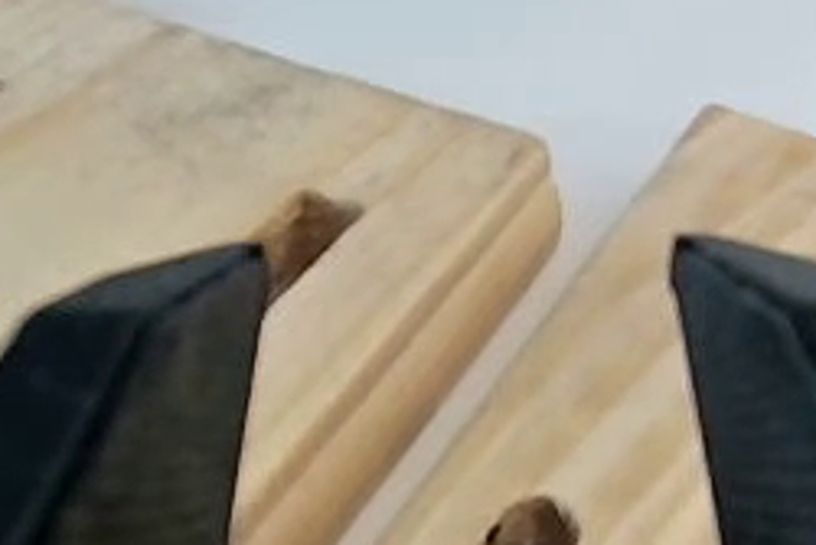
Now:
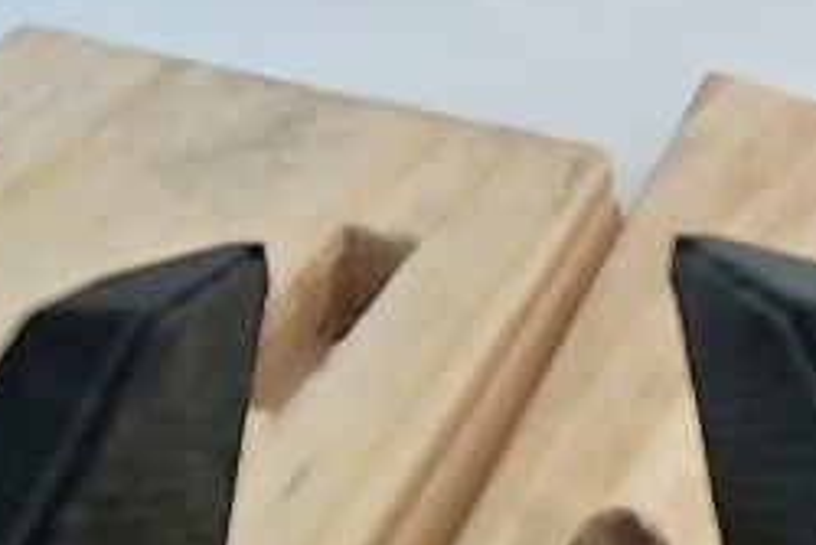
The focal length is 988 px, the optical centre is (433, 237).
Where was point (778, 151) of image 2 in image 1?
[767, 181]
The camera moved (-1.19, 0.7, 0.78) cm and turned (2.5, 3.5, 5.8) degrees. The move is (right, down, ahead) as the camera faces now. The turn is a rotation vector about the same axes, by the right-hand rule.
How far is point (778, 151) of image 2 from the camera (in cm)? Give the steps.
Same point in image 1: (767, 181)
Lens distortion: small
Without the rotation = (767, 181) rotated by (-2.5, -3.5, -5.8) degrees = (695, 195)
Shift in x = 695 - 778 = -83 px
Pixels from centre = 695 - 433 = 262 px
Depth = (focal length · move right - pixels from centre · move ahead) / shift = (988 · (-1.19) - 262 · 0.78) / (-83) = (-1175.72 - 204.36) / (-83) = -1380.08 / (-83) = 16.6 cm
